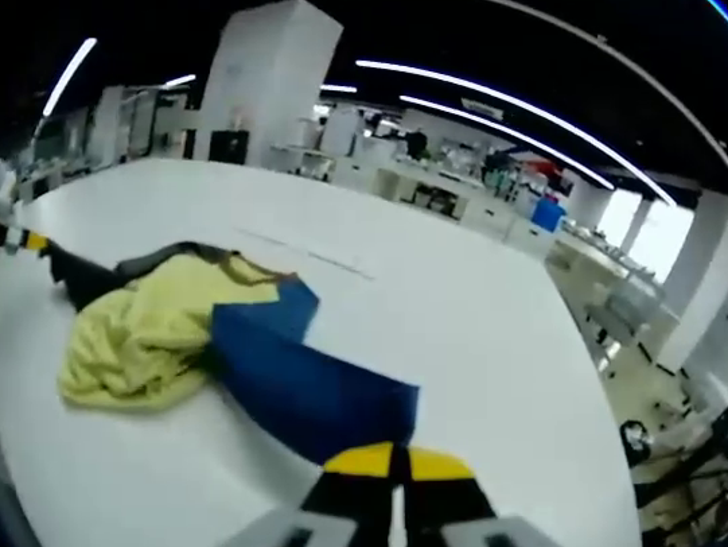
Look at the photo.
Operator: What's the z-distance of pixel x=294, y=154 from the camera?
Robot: 293 centimeters
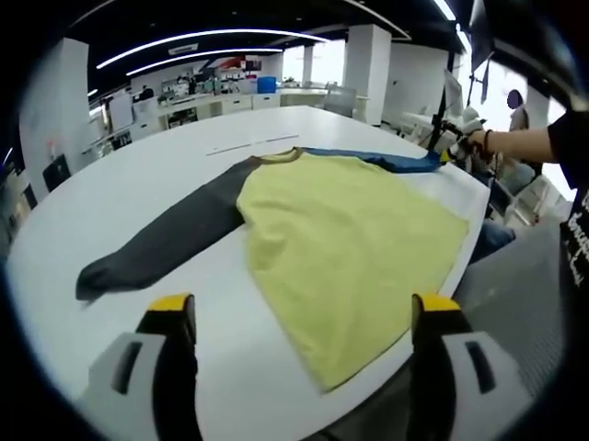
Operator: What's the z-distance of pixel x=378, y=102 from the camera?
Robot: 385 centimeters
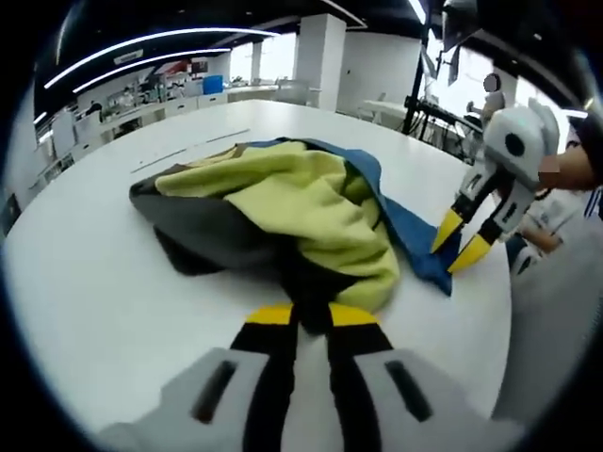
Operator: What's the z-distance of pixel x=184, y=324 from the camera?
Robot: 10 centimeters
